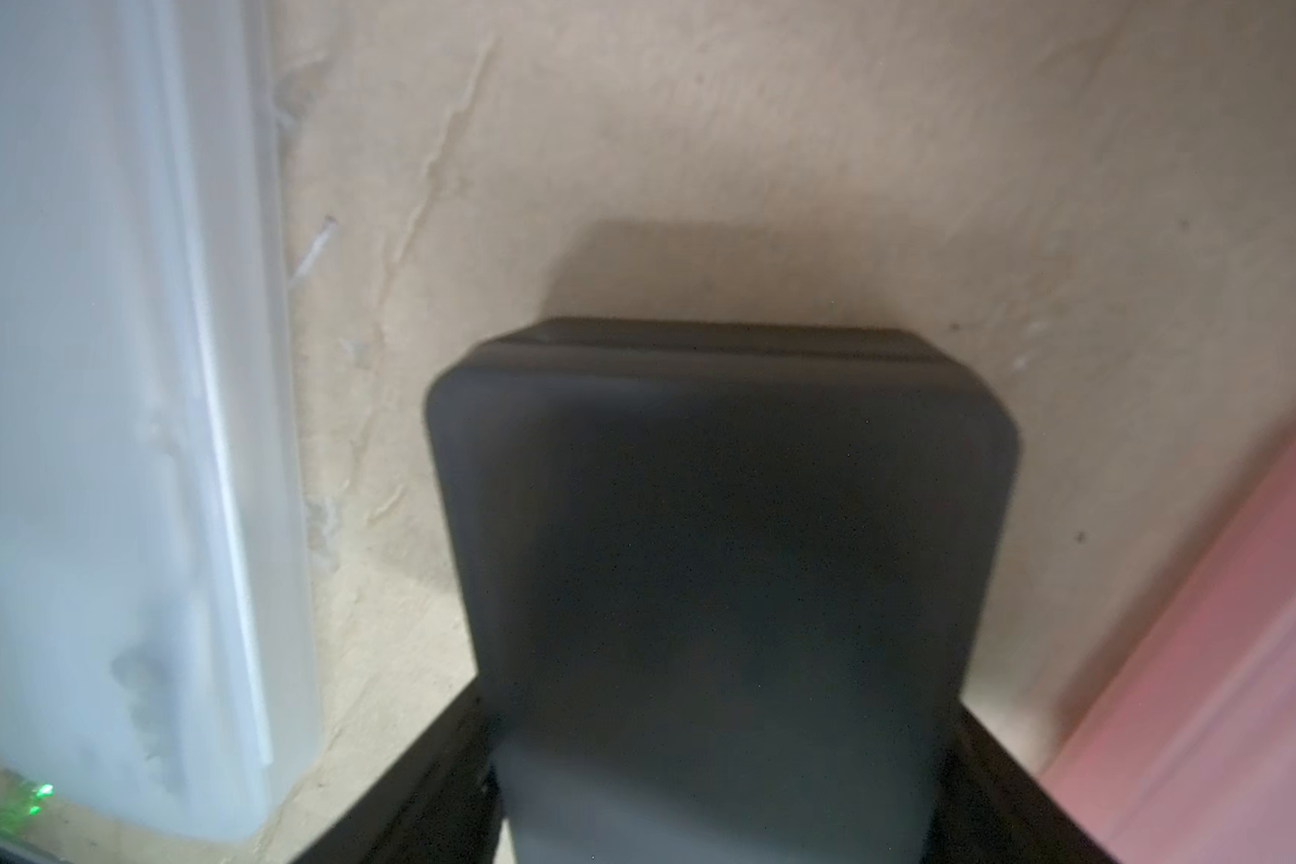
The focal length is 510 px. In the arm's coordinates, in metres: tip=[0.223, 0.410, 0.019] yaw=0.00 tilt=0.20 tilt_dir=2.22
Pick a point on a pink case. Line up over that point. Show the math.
Pink case: pixel (1256, 746)
Where the gripper would land: (715, 661)
Error right in the picture ≈ 0.078 m
Error up in the picture ≈ 0.014 m (as if seen from straight overhead; perspective puts the point's pixel below the landing spot)
Picture right, in the arm's axes = (cos(yaw), sin(yaw)) = (cos(0.00), sin(0.00)) = (1.000, 0.000)
Picture up, in the arm's axes = (-sin(yaw), cos(yaw)) = (0.000, 1.000)
Move = error right × picture right + error up × picture up = 0.078 × (1.000, 0.000) + 0.014 × (0.000, 1.000) = (0.078, 0.014) m
Target = tip + move = (0.223, 0.410) + (0.078, 0.014) = (0.301, 0.424) m
Distance to move = √(0.078² + 0.014²) = 0.079 m
Already lined up (within 0.02 m)? 0.079 ≥ 0.02, so no
